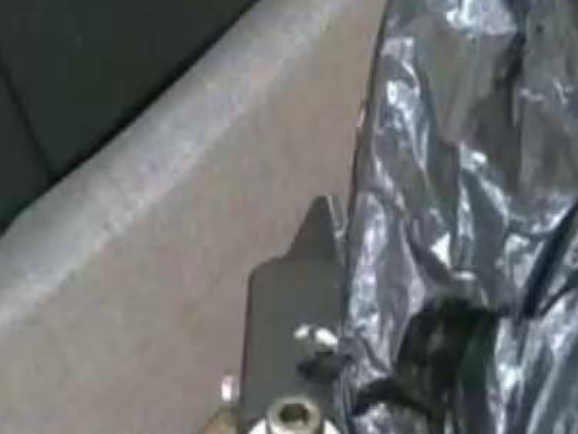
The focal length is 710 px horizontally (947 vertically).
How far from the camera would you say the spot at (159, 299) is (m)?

Around 0.346 m.

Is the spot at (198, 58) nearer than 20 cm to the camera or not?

nope

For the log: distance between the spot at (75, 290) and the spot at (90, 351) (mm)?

Looks like 28 mm.

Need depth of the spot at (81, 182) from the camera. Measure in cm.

About 32.3 cm from the camera.

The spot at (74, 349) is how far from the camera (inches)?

Maybe 12.9 in.

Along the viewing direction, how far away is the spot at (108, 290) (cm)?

It's about 32.7 cm away.

